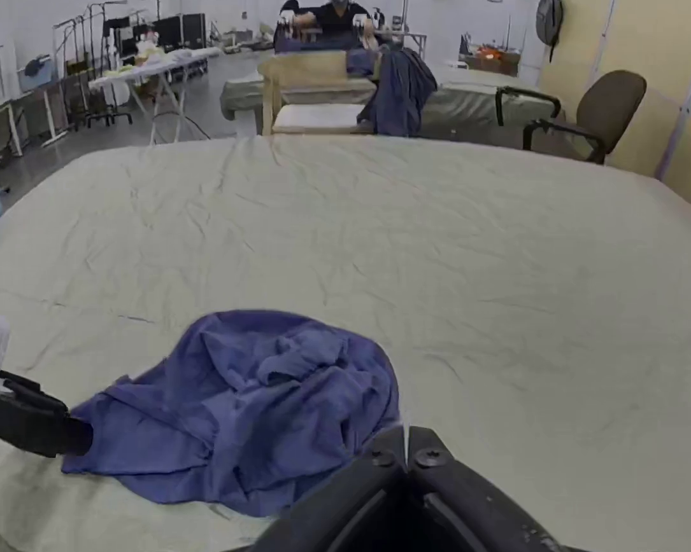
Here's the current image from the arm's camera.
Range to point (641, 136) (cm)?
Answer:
Around 126.5 centimeters.
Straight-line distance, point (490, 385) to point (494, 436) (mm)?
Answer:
Around 61 millimeters.
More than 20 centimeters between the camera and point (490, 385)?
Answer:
Yes.
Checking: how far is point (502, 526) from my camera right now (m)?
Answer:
Around 0.057 meters.
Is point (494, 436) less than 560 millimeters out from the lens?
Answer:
Yes.
